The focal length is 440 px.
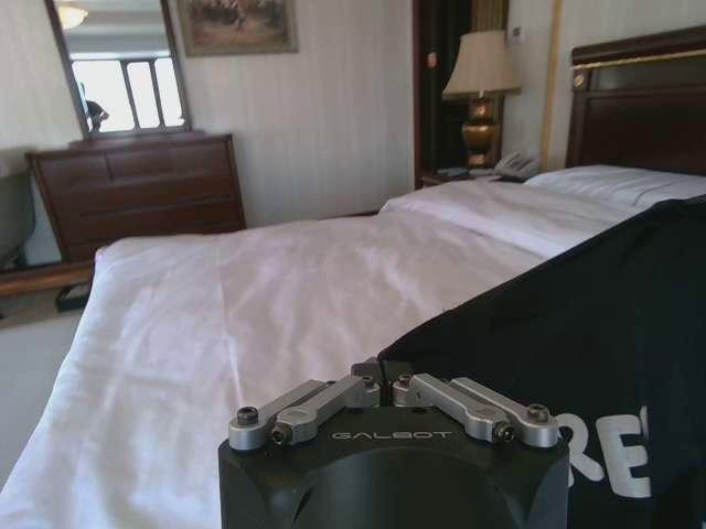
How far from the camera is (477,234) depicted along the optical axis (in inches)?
50.96

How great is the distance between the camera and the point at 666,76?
5.369 feet

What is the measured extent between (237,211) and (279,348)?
2.302 metres

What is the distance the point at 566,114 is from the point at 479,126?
44.7 centimetres

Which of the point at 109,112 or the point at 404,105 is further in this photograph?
the point at 404,105

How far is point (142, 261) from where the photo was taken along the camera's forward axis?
1.247 metres

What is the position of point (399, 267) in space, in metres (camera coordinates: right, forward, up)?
(0.113, 1.069, 0.006)

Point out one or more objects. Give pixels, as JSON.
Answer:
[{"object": "black T-shirt", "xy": [585, 353]}]

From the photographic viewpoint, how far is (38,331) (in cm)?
128.3

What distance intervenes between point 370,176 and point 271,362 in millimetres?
3071

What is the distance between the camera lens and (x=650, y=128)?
1.734 meters

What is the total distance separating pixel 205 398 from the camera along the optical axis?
2.096 feet

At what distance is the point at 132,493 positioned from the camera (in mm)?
494

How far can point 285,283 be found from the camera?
1.020m

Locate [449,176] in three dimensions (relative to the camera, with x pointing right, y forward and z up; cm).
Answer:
(51.5, 233.8, 50.0)

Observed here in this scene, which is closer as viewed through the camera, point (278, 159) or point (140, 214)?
point (140, 214)

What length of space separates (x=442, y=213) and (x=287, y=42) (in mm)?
2266
